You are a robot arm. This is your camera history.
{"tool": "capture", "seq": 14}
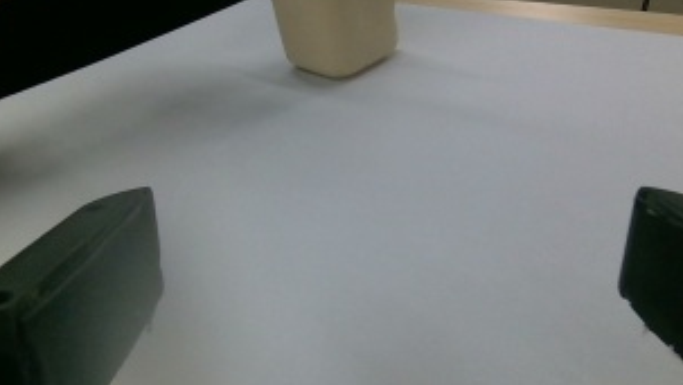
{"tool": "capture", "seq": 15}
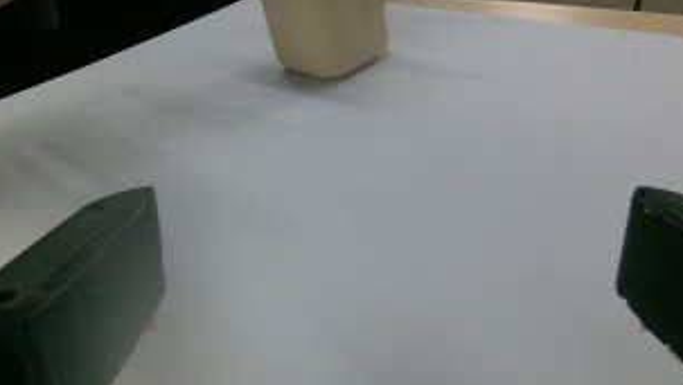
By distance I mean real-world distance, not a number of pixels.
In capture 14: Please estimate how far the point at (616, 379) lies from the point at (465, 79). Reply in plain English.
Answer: Best guess: 24.8 centimeters.
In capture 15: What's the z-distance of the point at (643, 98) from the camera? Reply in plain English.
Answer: It's about 30.7 centimeters away.
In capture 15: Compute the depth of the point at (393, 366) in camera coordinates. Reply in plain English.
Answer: Depth: 19.2 centimeters.
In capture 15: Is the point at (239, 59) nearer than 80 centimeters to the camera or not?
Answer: yes
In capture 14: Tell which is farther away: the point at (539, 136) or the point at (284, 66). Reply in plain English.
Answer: I think the point at (284, 66).
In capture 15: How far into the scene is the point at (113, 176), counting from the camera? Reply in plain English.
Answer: 34.3 centimeters from the camera.
